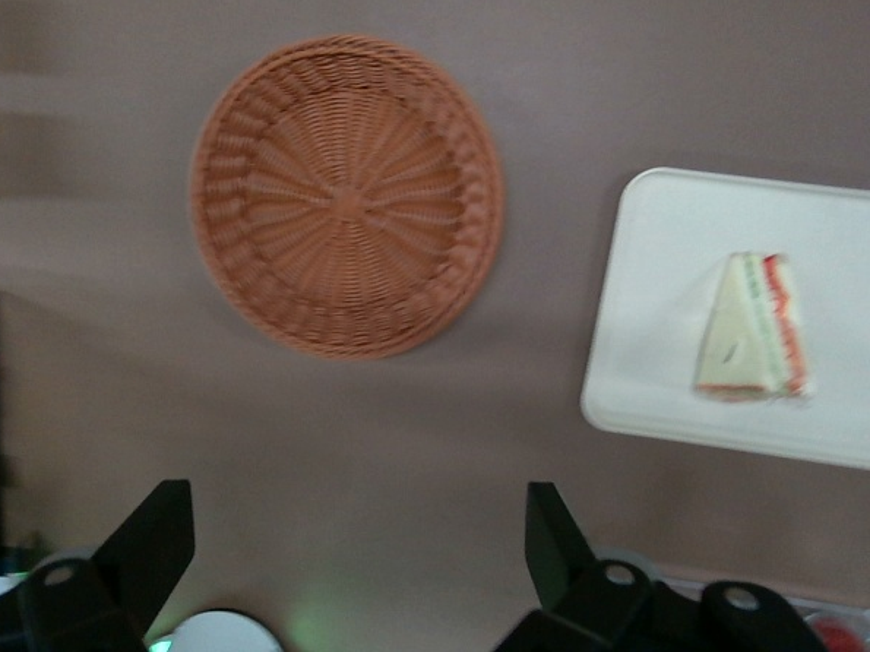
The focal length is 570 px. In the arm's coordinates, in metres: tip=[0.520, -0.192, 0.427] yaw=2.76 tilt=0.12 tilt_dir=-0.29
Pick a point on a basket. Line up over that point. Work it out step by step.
Basket: pixel (347, 195)
Going straight down, the gripper lands at: (438, 292)
Gap right in the image: about -0.091 m
Gap up in the image: about 0.093 m
Image right, in the arm's axes = (cos(yaw), sin(yaw)) = (cos(2.76), sin(2.76)) = (-0.928, 0.372)
Image up, in the arm's axes = (-sin(yaw), cos(yaw)) = (-0.372, -0.928)
Move = gap right * image right + gap up * image up = -0.091 * (-0.928, 0.372) + 0.093 * (-0.372, -0.928) = (0.050, -0.120) m
Goal = tip + move = (0.520, -0.192) + (0.050, -0.120) = (0.570, -0.312) m
Length of the move = sqrt(0.050^2 + (-0.120)^2) = 0.130 m
Already lined up (within 0.02 m)? 0.130 >= 0.02, so no
